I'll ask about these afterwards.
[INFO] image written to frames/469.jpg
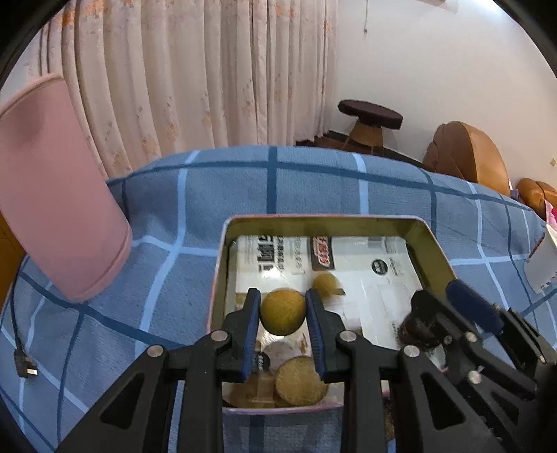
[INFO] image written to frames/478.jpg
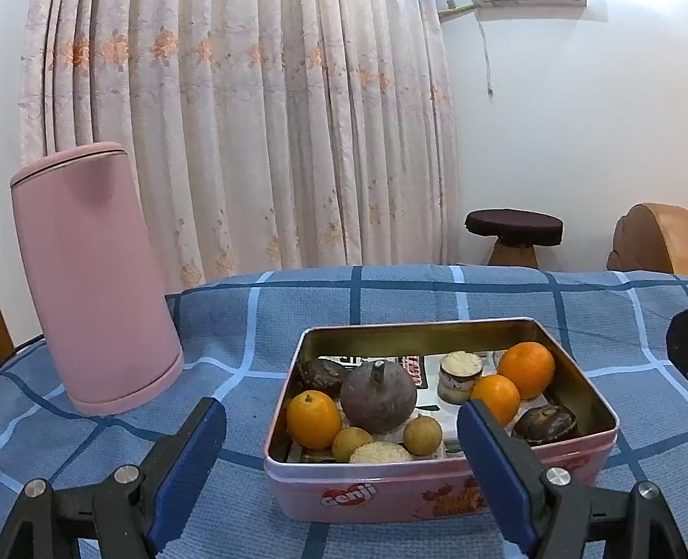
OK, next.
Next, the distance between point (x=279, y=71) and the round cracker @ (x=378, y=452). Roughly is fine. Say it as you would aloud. One thousand three hundred ten millimetres.
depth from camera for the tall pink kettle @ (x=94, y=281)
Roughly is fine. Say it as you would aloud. Two hundred thirty millimetres.
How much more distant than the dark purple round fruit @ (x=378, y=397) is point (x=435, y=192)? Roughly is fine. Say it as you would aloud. One thousand nine hundred eighty-eight millimetres.
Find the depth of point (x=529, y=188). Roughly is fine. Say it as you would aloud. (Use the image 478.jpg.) Two thousand one hundred eighty-six millimetres.
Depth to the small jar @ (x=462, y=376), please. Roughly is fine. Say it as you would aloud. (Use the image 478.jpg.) Two hundred thirty-five millimetres.
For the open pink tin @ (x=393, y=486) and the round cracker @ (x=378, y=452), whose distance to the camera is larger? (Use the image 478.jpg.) The round cracker.
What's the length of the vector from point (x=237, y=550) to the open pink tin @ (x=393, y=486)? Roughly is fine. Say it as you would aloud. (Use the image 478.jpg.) Ninety-one millimetres.
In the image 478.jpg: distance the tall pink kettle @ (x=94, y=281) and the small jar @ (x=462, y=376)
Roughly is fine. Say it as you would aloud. Two hundred ninety-two millimetres.
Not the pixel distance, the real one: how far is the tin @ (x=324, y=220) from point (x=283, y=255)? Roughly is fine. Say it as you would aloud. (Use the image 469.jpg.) Fifty-one millimetres.
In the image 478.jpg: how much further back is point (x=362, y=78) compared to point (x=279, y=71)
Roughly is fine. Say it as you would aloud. Three hundred seventy-eight millimetres.
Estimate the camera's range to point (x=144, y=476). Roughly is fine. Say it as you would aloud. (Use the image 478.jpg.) Sixty-one millimetres.
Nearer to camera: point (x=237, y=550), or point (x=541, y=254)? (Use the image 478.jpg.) Point (x=237, y=550).
